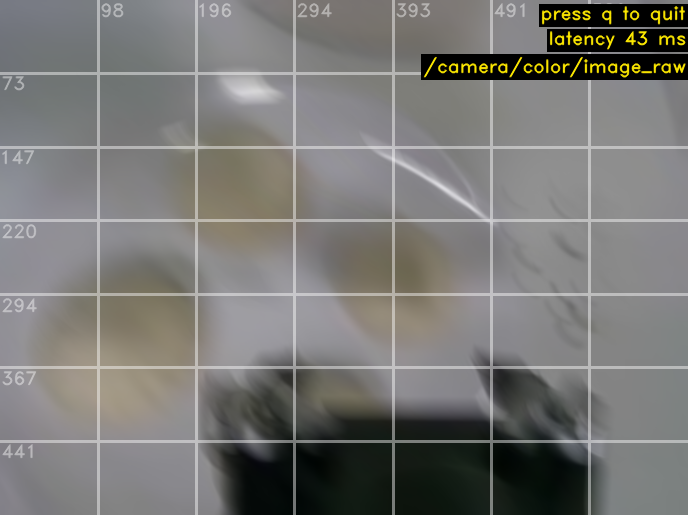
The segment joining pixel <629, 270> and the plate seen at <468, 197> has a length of 15.2 centimetres.
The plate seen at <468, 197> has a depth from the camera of 32.9 centimetres.
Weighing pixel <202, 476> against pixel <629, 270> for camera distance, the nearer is pixel <202, 476>.
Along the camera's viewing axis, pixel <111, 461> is 26.2 centimetres out.
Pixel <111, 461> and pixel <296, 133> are 22.8 centimetres apart.
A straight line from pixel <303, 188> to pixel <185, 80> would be 11.5 centimetres long.
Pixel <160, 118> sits 30.1 centimetres from the camera.
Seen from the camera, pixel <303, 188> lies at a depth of 32.3 centimetres.
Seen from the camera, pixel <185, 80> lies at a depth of 33.6 centimetres.
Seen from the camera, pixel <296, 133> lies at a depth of 32.4 centimetres.
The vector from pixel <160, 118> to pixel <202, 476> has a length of 21.9 centimetres.
